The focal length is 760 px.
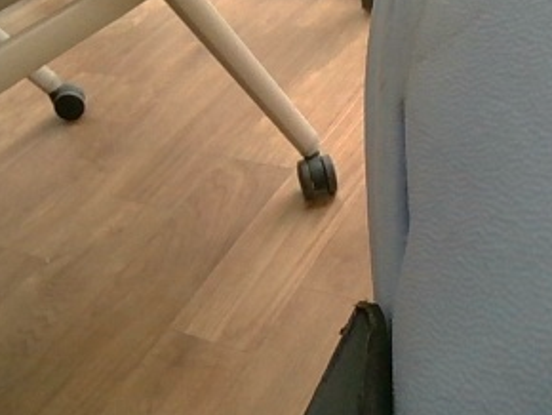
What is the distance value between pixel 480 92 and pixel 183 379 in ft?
2.441

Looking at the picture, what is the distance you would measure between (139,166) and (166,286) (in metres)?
0.277

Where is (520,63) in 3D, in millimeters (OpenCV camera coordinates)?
(23, -14, 70)

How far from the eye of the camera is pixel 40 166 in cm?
116.8

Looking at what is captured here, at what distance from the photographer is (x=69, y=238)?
39.64 inches

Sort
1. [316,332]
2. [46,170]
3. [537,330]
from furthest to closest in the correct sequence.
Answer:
[46,170]
[316,332]
[537,330]

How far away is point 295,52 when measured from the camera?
1.303 m

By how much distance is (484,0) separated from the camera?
0.248ft

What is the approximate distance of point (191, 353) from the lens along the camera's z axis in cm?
80.9

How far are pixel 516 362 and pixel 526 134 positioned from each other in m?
0.021

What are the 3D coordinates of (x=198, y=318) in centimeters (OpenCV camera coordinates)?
(-8.2, 12.0, 83.9)

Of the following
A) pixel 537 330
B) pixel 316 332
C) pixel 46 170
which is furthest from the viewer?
pixel 46 170

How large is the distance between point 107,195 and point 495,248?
1033 mm

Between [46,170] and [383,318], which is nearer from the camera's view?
[383,318]

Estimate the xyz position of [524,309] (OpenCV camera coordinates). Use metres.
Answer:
(0.022, 0.009, 0.067)

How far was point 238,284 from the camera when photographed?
2.852 ft

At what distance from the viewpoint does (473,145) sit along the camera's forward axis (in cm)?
7.3

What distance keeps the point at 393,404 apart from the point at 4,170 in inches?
46.73

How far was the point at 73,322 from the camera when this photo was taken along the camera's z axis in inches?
34.60

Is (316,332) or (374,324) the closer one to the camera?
(374,324)

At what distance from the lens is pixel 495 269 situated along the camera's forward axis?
0.069 m

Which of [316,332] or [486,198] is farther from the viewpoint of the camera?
[316,332]

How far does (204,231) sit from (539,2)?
89.8 cm
